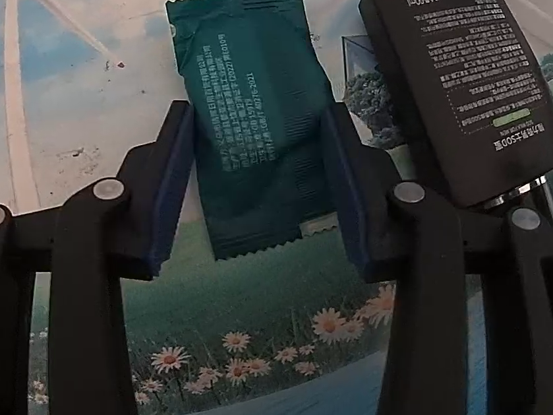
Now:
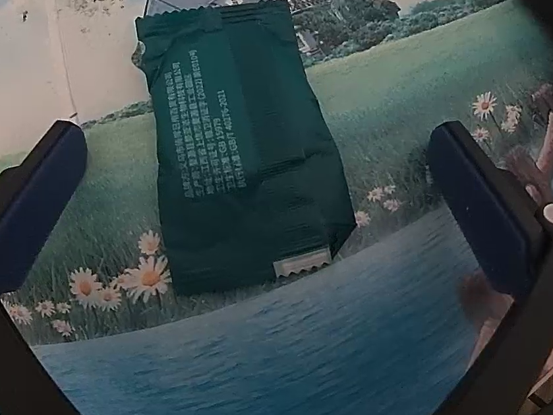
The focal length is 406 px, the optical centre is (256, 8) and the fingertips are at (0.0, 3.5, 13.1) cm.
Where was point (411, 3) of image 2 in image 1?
[540, 56]
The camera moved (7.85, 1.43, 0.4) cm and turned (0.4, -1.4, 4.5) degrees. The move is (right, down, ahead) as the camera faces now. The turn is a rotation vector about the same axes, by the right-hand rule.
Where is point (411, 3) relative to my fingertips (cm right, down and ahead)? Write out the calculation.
Match in image 1: (540, 56)
Lens distortion: too large to triangulate
Depth ≈ 14.8 cm
Right of the camera ≈ 6.0 cm
Down from the camera ≈ -0.2 cm
Offset = (right, down, depth) − fingertips = (6.0, -0.2, 14.8) − (0.0, 3.5, 13.1) = (6.0, -3.7, 1.7) cm
Would closing now pinch that exact spot? no
